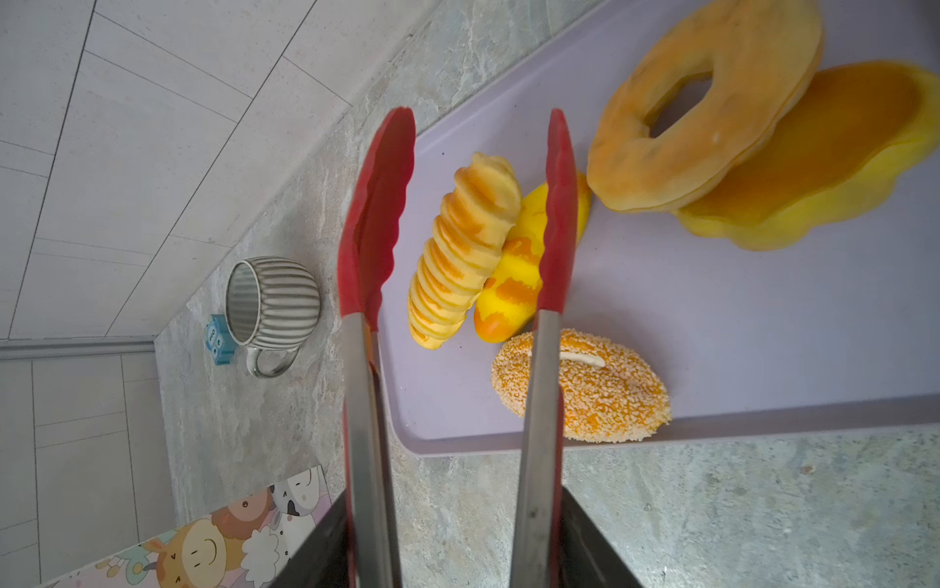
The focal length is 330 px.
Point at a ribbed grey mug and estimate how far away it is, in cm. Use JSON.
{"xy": [272, 300], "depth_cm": 34.2}
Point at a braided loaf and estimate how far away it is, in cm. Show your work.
Position in the image: (463, 249)
Edges: (423, 347), (500, 157)
Span in the image = √((500 − 423)² + (347 − 157)²) = 205 px
Physical span ≈ 14.3 cm
Depth = focal length × physical span / span in the image = 330 × 14.3 / 205 = 23.0 cm
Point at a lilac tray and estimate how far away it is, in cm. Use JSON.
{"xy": [737, 331], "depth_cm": 19.1}
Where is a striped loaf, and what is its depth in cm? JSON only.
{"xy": [513, 284], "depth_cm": 22.8}
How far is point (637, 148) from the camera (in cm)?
17.7
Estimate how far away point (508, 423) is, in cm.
26.8
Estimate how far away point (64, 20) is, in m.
0.26
